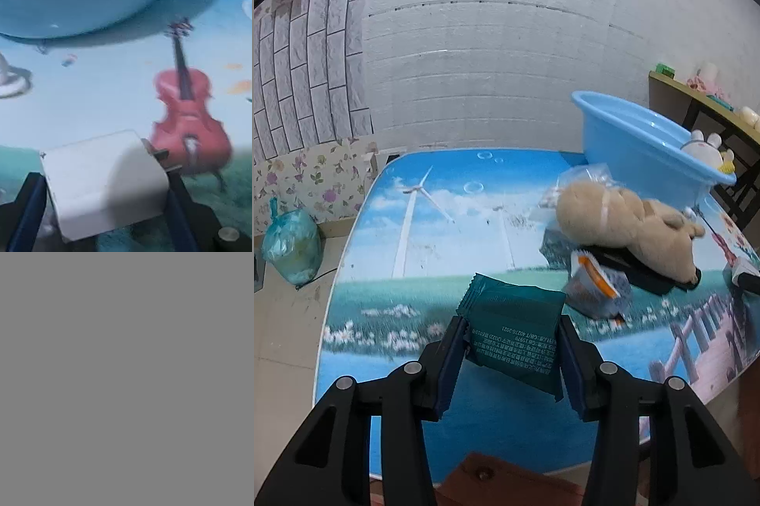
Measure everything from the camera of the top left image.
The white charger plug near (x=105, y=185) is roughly 4.4 centimeters across.
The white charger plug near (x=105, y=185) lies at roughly 10.4 centimeters from the camera.
